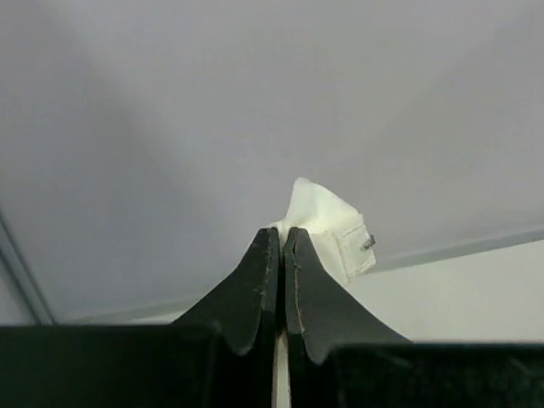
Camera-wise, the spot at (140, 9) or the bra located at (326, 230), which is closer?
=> the bra located at (326, 230)
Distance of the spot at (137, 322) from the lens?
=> 0.816 meters
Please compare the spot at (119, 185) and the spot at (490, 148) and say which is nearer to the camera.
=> the spot at (119, 185)
